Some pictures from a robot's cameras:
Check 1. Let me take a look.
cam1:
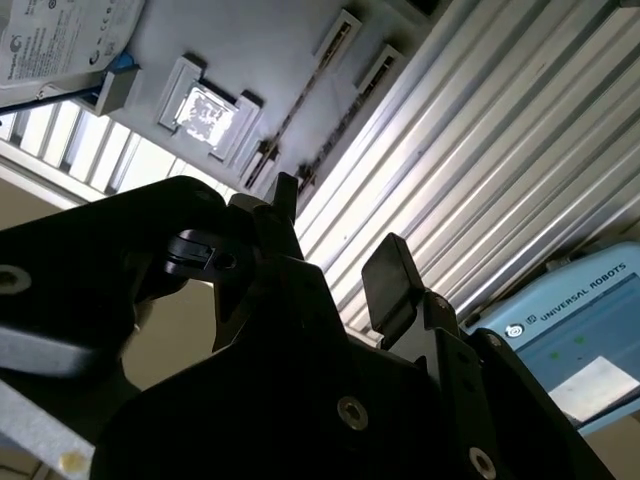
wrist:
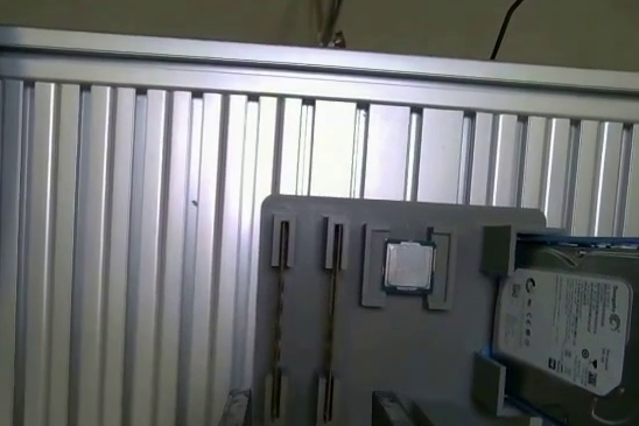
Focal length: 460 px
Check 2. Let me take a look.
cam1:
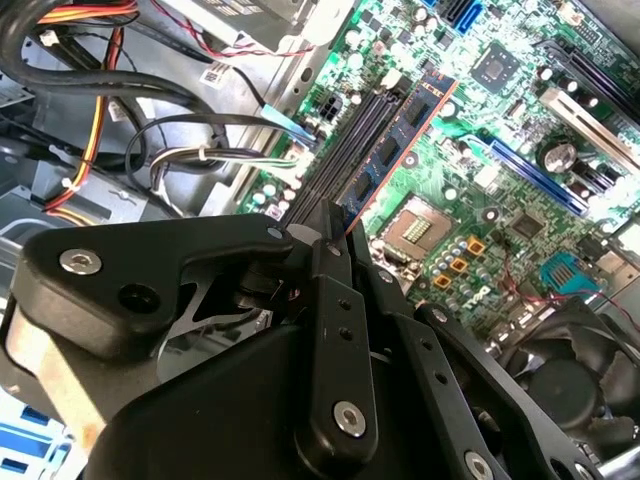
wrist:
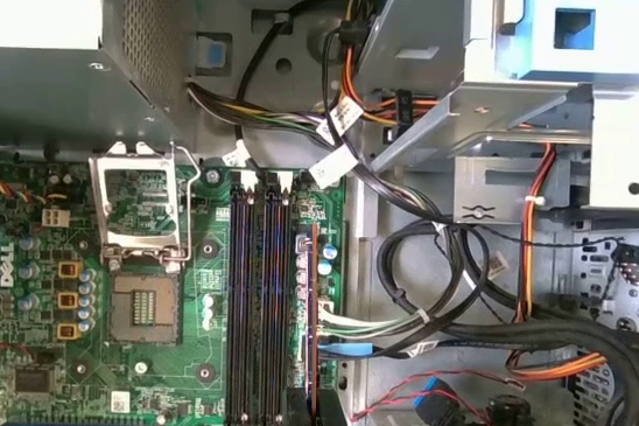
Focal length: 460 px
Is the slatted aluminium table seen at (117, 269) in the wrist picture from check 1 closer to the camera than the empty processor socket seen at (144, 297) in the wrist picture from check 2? no
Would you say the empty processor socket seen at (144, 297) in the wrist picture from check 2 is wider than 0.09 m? no
